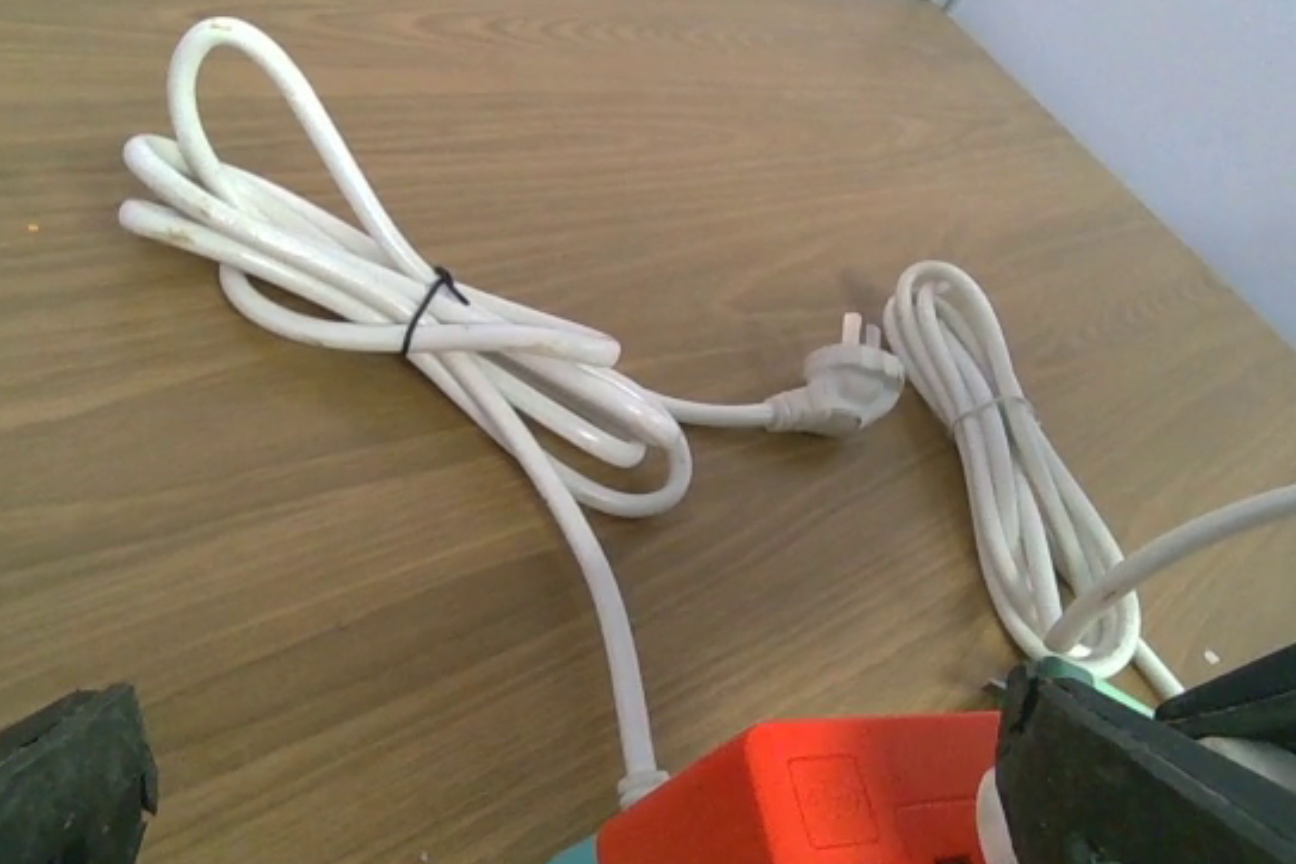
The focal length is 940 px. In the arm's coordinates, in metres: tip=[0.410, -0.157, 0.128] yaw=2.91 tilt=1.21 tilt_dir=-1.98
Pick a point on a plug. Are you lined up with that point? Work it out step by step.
Plug: pixel (855, 375)
Where the gripper would land if lowered vertically: below the picture
Gap right in the picture: about 0.148 m
Gap up in the picture: about 0.184 m
Picture right, in the arm's axes = (cos(yaw), sin(yaw)) = (cos(2.91), sin(2.91)) = (-0.973, 0.230)
Picture up, in the arm's axes = (-sin(yaw), cos(yaw)) = (-0.230, -0.973)
Move = gap right * picture right + gap up * picture up = 0.148 * (-0.973, 0.230) + 0.184 * (-0.230, -0.973) = (-0.186, -0.145) m
Target = tip + move = (0.410, -0.157) + (-0.186, -0.145) = (0.224, -0.302) m
Distance to move = sqrt((-0.186)^2 + (-0.145)^2) = 0.236 m
Lined up (within 0.02 m)? 0.236 >= 0.02, so no
